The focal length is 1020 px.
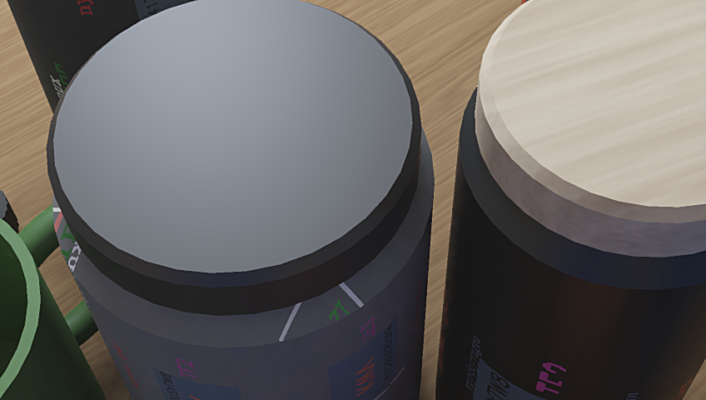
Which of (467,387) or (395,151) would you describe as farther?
(467,387)

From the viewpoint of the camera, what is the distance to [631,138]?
184 millimetres

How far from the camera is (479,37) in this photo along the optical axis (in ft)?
1.311

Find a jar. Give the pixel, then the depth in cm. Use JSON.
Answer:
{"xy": [248, 205], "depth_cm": 20.1}

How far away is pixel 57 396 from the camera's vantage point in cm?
25.6

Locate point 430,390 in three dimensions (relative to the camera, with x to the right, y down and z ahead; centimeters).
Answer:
(2.4, 5.8, 31.4)

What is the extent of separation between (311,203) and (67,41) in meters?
0.110

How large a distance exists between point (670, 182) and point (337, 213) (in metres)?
0.062

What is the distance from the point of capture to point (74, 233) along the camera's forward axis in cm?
20.5

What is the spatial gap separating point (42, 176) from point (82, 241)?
0.173 metres

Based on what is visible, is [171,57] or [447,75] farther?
[447,75]

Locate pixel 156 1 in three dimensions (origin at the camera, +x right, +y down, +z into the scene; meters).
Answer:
(-0.051, -0.052, 0.267)

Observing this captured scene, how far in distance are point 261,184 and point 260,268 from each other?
0.065 feet

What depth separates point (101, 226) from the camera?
199 mm

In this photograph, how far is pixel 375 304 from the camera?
0.214 metres

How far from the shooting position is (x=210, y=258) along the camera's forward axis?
194mm

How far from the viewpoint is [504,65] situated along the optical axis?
195 mm

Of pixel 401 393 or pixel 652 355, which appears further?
pixel 401 393
